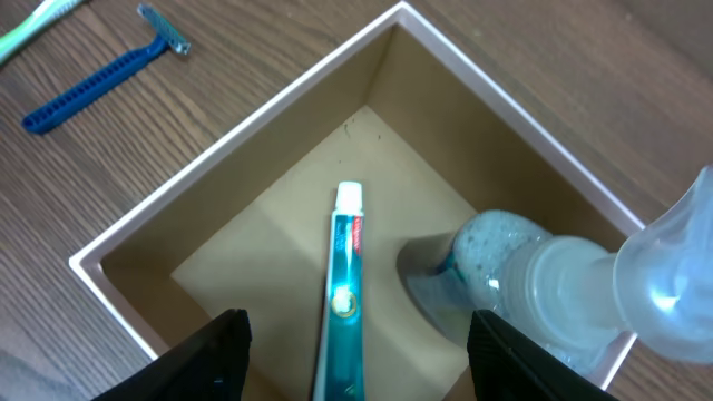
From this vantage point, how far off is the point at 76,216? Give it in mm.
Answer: 226 mm
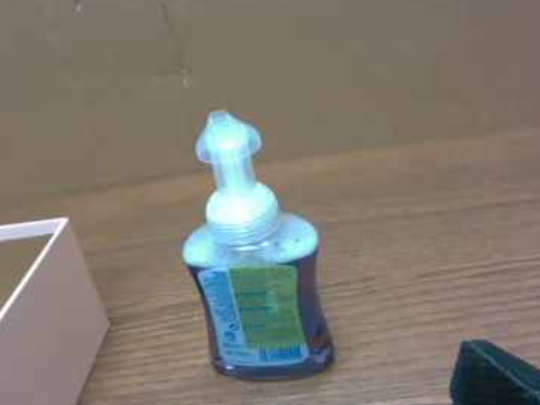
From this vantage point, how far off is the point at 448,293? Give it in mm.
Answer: 378 mm
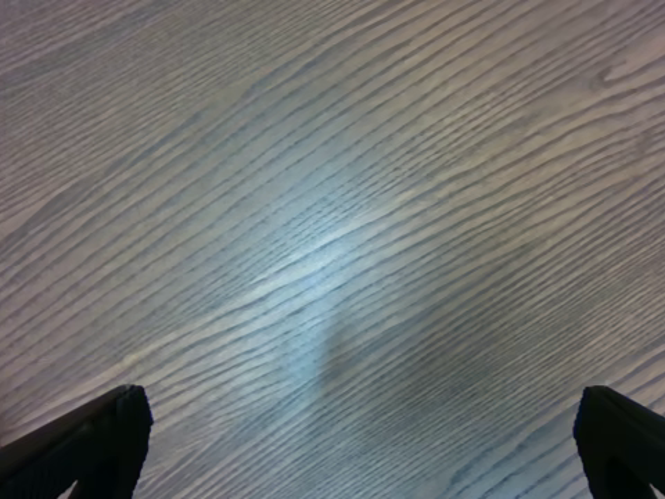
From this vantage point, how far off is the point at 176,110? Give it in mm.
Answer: 309 mm
